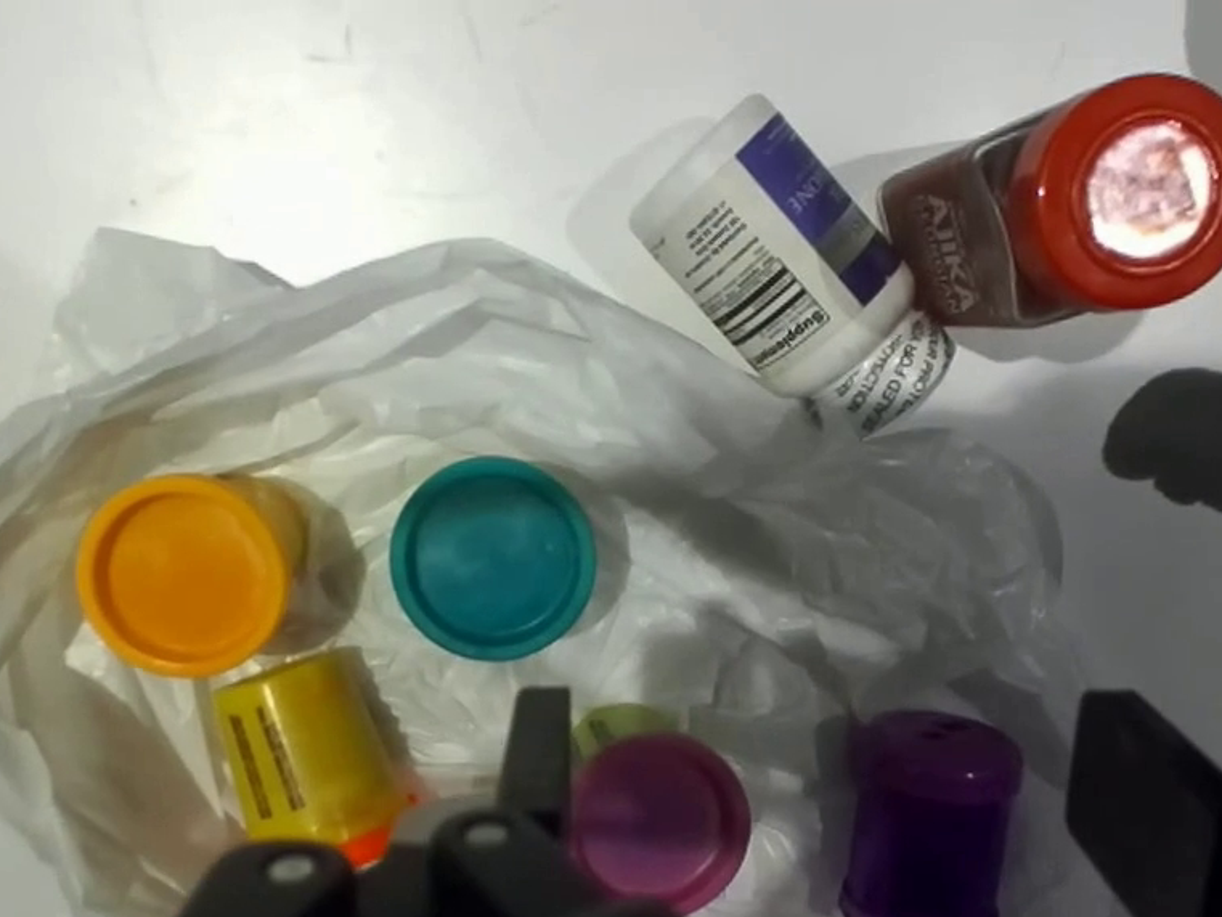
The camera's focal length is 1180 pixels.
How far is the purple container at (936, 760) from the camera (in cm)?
32.8
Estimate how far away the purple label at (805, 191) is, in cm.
28.2
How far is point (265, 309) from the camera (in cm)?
27.4
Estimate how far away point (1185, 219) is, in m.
0.224
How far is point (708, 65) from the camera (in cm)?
31.7
